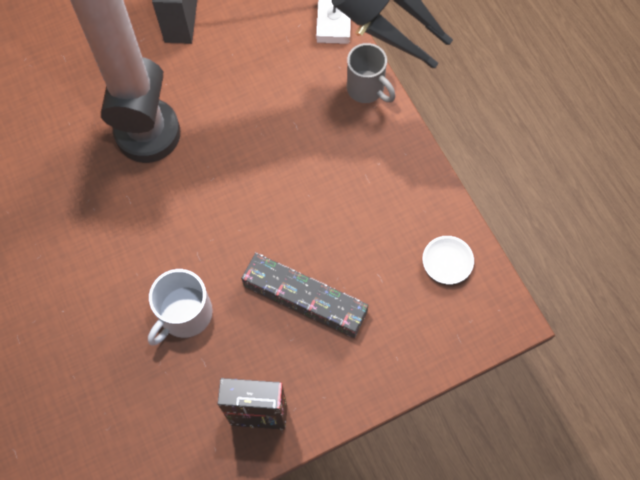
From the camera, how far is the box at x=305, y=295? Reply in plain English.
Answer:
The box at x=305, y=295 sits about 1.39 meters away.
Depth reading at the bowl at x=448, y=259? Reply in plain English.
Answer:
About 1.45 meters.
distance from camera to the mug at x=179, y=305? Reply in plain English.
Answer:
1.43 meters from the camera.
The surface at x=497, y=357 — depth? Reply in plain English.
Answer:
Its depth is about 1.39 meters.
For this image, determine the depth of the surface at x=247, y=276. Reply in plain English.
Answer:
Looks like 1.40 meters.
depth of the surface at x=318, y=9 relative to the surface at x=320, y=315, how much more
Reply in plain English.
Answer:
Roughly 0.23 meters farther from the camera.
